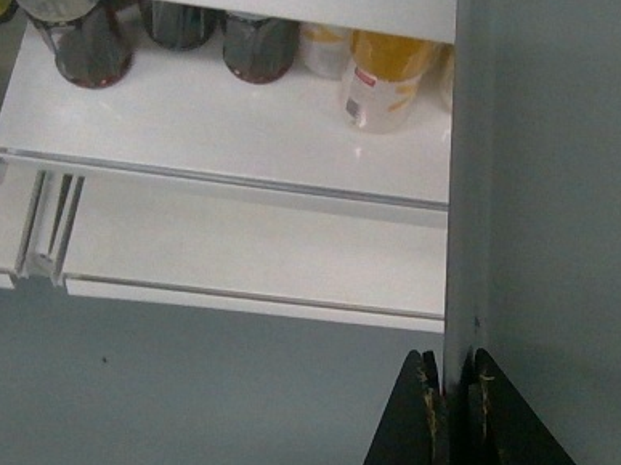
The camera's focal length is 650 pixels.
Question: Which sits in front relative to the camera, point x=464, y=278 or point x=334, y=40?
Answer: point x=464, y=278

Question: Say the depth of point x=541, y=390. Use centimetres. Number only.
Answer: 10.3

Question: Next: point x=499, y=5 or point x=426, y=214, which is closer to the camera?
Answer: point x=499, y=5

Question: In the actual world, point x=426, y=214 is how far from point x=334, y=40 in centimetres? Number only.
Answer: 16.7

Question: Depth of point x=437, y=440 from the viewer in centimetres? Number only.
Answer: 7.8

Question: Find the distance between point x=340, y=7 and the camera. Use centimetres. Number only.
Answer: 28.9

